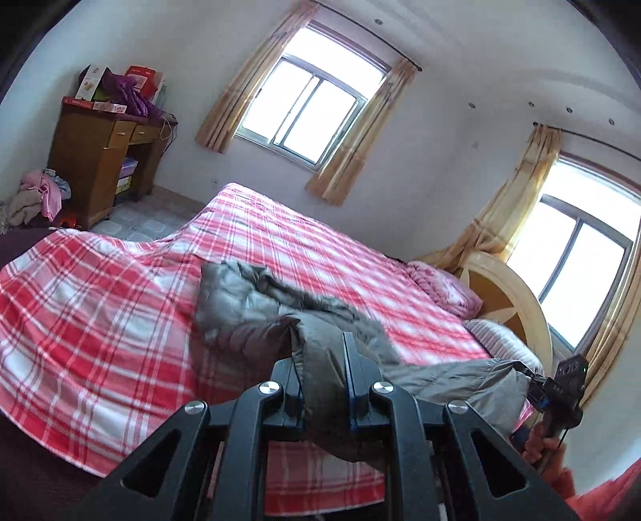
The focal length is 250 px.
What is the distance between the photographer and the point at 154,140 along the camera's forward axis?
4.656 ft

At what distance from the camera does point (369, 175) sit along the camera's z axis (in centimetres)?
234.9

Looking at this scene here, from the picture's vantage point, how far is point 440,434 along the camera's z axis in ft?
0.200

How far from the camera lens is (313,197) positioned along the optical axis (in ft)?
7.825

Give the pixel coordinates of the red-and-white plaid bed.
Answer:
(100, 321)

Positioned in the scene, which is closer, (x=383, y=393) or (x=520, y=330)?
(x=383, y=393)

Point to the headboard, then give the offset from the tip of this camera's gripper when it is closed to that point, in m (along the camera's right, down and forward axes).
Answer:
(508, 288), offset (1.358, 0.046, 1.288)

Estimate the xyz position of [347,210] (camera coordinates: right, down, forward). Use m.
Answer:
(0.277, -0.693, 2.500)

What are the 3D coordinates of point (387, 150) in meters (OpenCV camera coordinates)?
(0.677, -1.303, 2.246)

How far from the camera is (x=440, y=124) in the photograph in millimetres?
2146

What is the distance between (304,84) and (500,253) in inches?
91.12

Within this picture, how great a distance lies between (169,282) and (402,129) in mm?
2592

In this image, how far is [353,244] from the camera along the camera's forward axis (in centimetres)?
168.1

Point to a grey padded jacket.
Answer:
(244, 304)

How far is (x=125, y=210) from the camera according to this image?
1.448 meters

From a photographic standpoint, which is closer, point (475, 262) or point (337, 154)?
point (475, 262)

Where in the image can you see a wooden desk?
[100,160]

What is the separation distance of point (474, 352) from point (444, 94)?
2653 millimetres

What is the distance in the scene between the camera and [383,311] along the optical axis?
2.941 feet

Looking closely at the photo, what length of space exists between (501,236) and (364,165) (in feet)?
4.826

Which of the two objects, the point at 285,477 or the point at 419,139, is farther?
the point at 419,139
